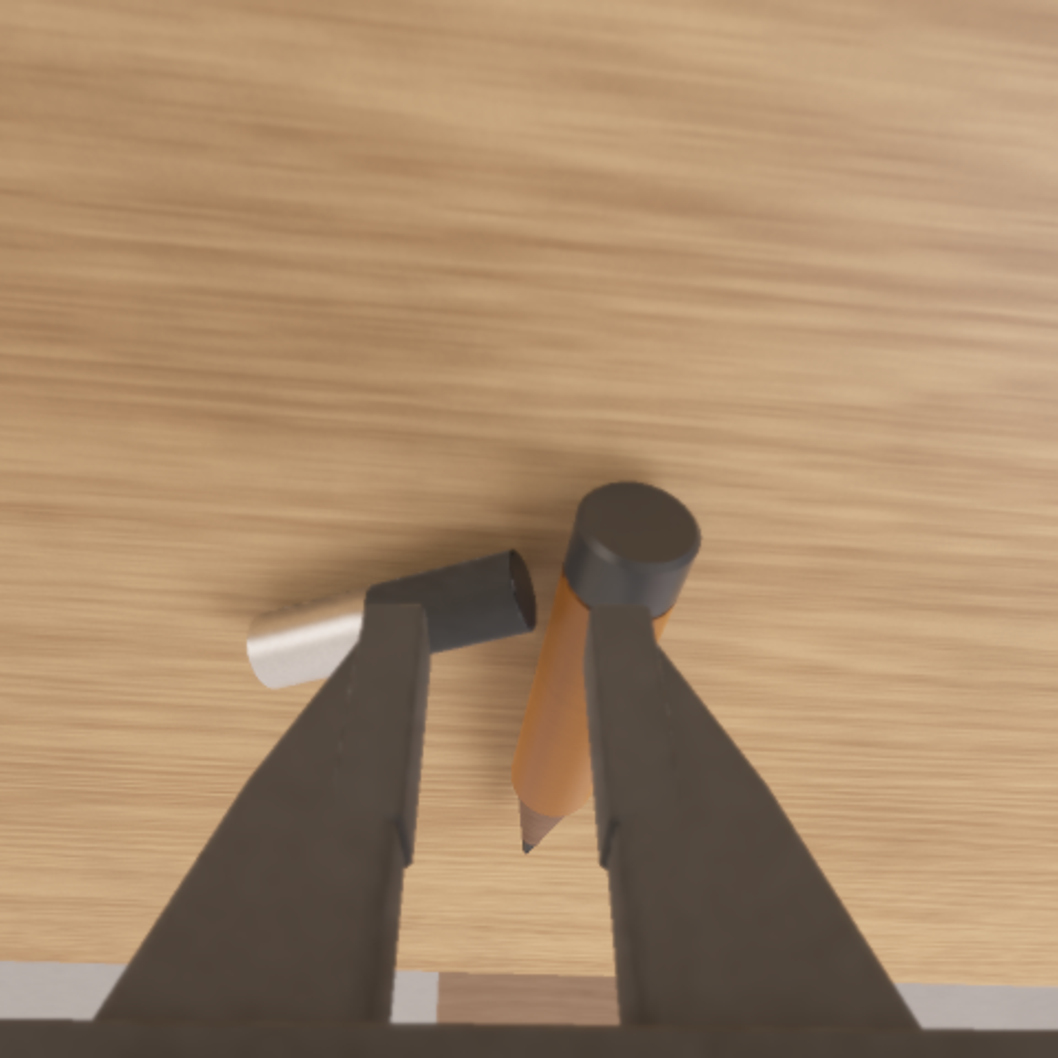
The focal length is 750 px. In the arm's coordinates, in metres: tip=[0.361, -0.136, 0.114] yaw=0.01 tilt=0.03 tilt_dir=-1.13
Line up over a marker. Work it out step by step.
Marker: pixel (602, 567)
Going straight down, the gripper lands at: (505, 497)
Offset right in the image ≈ 0.014 m
Offset up in the image ≈ 0.002 m
Image right, in the arm's axes = (cos(yaw), sin(yaw)) = (cos(0.01), sin(0.01)) = (1.000, 0.010)
Image up, in the arm's axes = (-sin(yaw), cos(yaw)) = (-0.010, 1.000)
Move = offset right · image right + offset up · image up = 0.014 · (1.000, 0.010) + 0.002 · (-0.010, 1.000) = (0.014, 0.002) m
Goal = tip + move = (0.361, -0.136) + (0.014, 0.002) = (0.375, -0.134) m
Length of the move = √(0.014² + 0.002²) = 0.014 m
Already lined up (within 0.02 m)? 0.014 < 0.02, so yes
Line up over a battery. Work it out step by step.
Battery: pixel (446, 594)
Going straight down, the gripper lands at: (505, 497)
Offset right in the image ≈ -0.010 m
Offset up in the image ≈ -0.013 m
Image right, in the arm's axes = (cos(yaw), sin(yaw)) = (cos(0.01), sin(0.01)) = (1.000, 0.010)
Image up, in the arm's axes = (-sin(yaw), cos(yaw)) = (-0.010, 1.000)
Move = offset right · image right + offset up · image up = -0.010 · (1.000, 0.010) + (-0.013) · (-0.010, 1.000) = (-0.010, -0.013) m
Goal = tip + move = (0.361, -0.136) + (-0.010, -0.013) = (0.351, -0.149) m
Length of the move = √((-0.010)² + (-0.013)²) = 0.016 m
Already lined up (within 0.02 m)? 0.016 < 0.02, so yes
